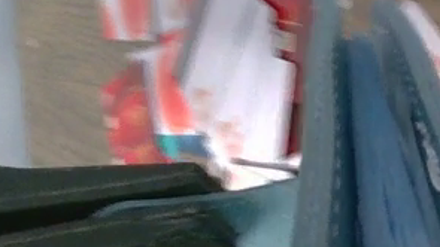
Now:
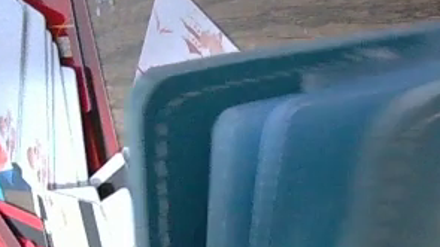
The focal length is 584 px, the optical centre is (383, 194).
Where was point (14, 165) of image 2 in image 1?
[199, 133]
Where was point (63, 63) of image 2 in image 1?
[281, 55]
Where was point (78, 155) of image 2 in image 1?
[273, 139]
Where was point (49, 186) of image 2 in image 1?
[235, 160]
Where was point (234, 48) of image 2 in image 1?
out of view
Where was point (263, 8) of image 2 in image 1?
out of view
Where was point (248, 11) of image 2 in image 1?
out of view
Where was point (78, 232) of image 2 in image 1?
hidden
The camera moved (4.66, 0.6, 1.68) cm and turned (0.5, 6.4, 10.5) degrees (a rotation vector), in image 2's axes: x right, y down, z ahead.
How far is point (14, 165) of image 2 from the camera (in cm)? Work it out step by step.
In image 1: (199, 133)
Lens distortion: too large to triangulate
Estimated depth ≈ 30.3 cm
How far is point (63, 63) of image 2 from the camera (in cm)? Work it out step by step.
In image 1: (281, 55)
Lens distortion: small
Without the rotation = (281, 55) rotated by (-0.5, -6.4, -10.5) degrees = (189, 84)
Shift in x = 189 - 63 = 126 px
Pixels from centre = 189 - 383 = -194 px
Depth = (focal length * move right - pixels from centre * move ahead) / shift = (584 * 4.66 - (-194) * 1.68) / 126 = (2721.44 - (-325.92)) / 126 = 3047.36 / 126 = 24.2 cm
